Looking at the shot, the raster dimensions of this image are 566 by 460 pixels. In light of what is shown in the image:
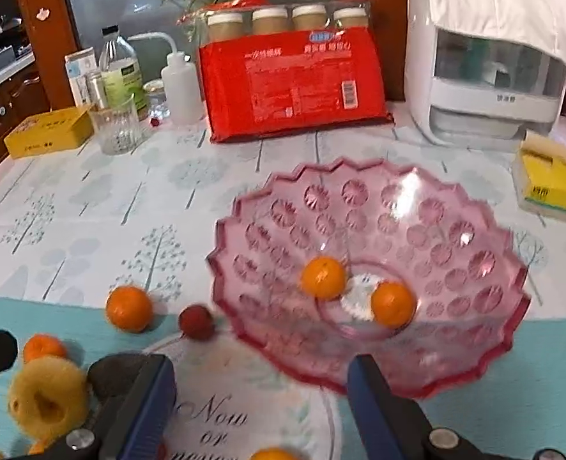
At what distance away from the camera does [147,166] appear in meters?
0.567

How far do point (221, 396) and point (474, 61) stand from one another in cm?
53.2

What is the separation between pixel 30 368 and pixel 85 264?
187 mm

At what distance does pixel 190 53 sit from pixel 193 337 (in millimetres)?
600

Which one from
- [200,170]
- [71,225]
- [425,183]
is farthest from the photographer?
[200,170]

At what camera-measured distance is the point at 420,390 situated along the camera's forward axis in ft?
0.719

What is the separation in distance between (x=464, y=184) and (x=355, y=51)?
10.21 inches

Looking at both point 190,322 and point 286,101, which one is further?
point 286,101

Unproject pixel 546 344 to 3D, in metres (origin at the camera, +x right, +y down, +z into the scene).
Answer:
(0.260, 0.105, 0.307)

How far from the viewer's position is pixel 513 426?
25.3 cm

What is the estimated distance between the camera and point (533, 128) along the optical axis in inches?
20.63

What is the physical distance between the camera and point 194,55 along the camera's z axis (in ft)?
2.289

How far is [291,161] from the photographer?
0.550 m

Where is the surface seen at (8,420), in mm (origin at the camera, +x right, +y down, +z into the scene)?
(-253, 172, 263)

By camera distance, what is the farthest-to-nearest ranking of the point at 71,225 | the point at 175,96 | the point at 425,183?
the point at 175,96
the point at 71,225
the point at 425,183

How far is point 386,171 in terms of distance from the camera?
415 millimetres

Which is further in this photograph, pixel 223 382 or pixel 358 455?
pixel 223 382

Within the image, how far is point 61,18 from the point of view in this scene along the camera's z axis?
2.088 ft

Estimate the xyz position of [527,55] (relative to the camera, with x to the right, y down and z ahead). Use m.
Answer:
(0.367, -0.267, 0.458)

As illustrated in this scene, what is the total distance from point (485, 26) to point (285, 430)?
0.520m

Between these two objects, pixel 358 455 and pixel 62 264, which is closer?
pixel 358 455

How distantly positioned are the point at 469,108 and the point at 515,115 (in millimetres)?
80

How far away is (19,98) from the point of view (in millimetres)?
1456
